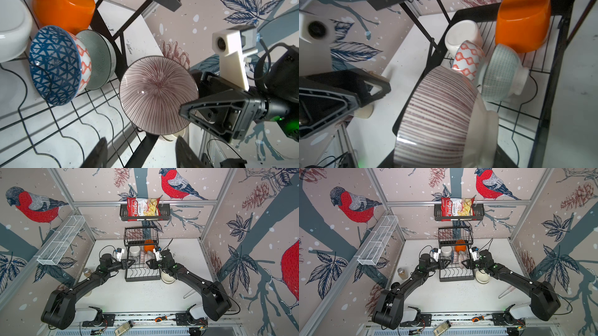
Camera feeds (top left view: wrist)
Q1. Is the tool tip left of the mint-green bowl at pixel (x=100, y=59)? Write 1 for yes and 0 for no.
A1. 0

Q2. Along the approach direction, how far is the mint-green bowl at pixel (x=100, y=59) past the fingertips?
A2. About 17.7 cm.

Q3. I need to line up with the blue-and-red patterned bowl at pixel (x=52, y=65). How far sideways?
A3. Left 16.3 cm.

